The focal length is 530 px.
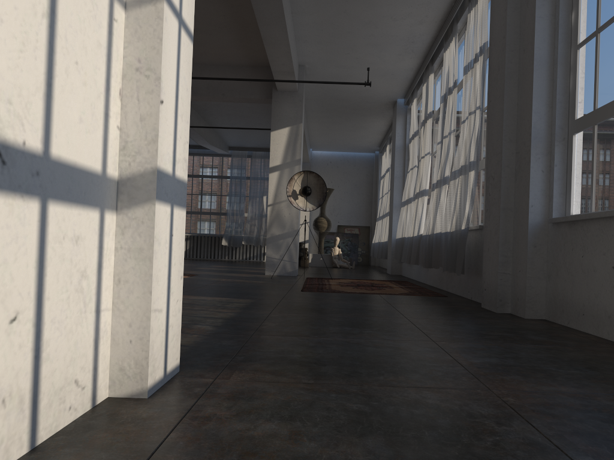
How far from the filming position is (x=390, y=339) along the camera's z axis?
10.6ft

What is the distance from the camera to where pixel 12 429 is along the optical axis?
4.15 ft

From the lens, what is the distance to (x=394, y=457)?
1392mm

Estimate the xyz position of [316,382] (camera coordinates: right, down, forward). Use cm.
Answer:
(-5, 57, 214)

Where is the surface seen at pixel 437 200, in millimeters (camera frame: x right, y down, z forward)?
(1561, -590, 7692)

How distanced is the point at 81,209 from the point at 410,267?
9.49m

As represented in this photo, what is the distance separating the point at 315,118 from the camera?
14.0m

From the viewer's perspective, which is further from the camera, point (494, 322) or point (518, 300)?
point (518, 300)

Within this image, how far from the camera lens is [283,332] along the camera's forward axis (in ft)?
11.0

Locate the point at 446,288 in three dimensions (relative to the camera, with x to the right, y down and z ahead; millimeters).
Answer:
(1659, 674, 7540)

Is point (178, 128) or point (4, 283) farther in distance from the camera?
point (178, 128)

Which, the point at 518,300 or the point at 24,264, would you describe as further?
the point at 518,300

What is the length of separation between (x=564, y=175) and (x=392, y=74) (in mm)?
6450

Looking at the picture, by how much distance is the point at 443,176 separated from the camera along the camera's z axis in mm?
7505

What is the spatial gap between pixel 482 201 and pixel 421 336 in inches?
134

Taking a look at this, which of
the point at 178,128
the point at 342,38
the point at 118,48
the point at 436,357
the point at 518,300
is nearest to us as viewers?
the point at 118,48

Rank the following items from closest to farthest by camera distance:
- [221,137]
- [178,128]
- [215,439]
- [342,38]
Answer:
[215,439]
[178,128]
[342,38]
[221,137]

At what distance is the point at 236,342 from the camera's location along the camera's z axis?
2.93 metres

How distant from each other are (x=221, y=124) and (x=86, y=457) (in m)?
14.6

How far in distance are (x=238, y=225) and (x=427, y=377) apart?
16.5 meters

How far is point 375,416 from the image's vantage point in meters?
1.73

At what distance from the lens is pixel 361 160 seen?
18.9 meters

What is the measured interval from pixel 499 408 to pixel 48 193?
1.59 metres
